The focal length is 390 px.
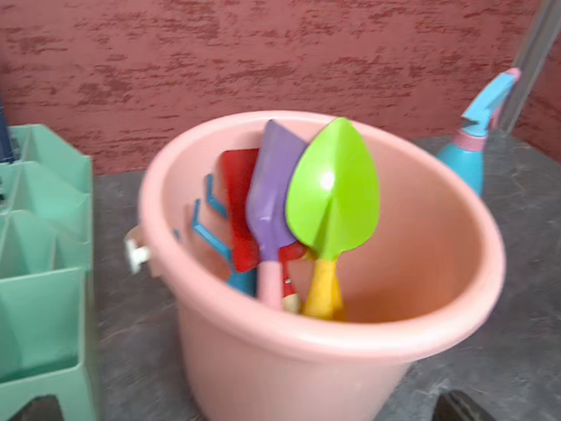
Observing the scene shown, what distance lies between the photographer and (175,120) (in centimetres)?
56.4

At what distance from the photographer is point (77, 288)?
0.974ft

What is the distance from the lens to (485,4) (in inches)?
26.74

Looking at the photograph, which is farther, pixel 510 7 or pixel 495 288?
pixel 510 7

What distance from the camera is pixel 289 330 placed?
0.163 metres

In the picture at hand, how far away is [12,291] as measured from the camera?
278 mm

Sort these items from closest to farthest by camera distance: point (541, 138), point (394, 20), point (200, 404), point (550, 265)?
point (200, 404) → point (550, 265) → point (394, 20) → point (541, 138)

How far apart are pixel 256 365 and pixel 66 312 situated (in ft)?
0.629

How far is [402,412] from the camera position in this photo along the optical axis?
345 mm

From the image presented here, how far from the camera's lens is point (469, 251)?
9.56 inches

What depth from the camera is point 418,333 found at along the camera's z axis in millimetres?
172

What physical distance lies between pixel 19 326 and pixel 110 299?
91mm

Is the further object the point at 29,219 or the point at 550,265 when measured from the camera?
the point at 550,265

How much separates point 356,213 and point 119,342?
237mm

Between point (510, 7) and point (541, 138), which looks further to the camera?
point (541, 138)

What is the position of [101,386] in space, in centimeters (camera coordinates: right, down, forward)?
(-14.8, 13.5, 31.1)

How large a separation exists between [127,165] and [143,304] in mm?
262

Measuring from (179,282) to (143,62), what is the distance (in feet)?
1.342

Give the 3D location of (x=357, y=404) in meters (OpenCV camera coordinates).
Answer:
(0.043, 0.103, 0.232)

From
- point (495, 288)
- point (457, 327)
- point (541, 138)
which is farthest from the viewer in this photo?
point (541, 138)

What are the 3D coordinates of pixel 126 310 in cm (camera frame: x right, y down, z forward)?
(-15.3, 9.2, 37.5)

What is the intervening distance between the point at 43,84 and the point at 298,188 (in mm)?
369

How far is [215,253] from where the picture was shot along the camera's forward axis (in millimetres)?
294
